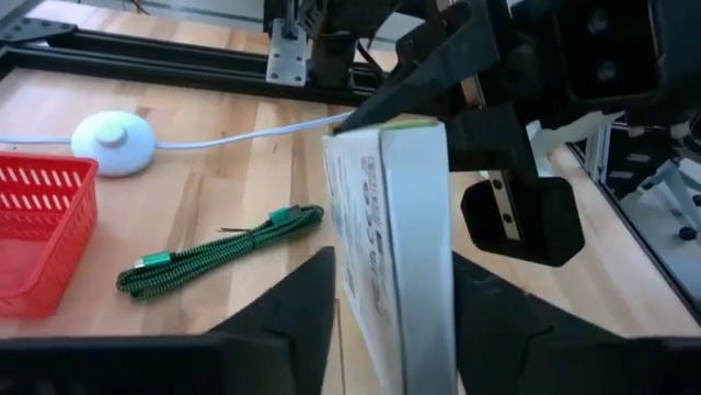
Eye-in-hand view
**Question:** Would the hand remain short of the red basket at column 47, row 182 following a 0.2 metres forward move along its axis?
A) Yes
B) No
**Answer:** B

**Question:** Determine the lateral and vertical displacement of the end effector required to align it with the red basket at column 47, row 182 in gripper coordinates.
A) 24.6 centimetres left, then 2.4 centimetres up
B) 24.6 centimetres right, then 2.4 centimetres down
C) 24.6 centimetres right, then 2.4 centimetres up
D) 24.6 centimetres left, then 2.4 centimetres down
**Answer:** D

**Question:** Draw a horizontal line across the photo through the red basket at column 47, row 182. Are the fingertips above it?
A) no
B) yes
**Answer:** A

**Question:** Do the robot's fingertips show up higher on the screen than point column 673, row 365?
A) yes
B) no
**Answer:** A

